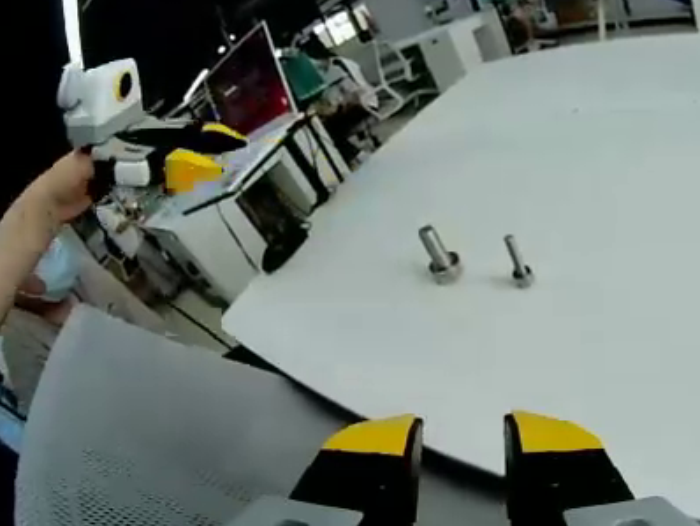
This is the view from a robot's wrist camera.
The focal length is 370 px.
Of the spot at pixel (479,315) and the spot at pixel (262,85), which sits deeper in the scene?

the spot at pixel (262,85)

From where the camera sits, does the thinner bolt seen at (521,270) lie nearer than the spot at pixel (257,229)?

yep

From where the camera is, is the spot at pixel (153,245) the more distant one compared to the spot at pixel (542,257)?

yep

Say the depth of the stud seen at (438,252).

0.38 metres

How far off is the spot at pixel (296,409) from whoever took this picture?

0.40 metres

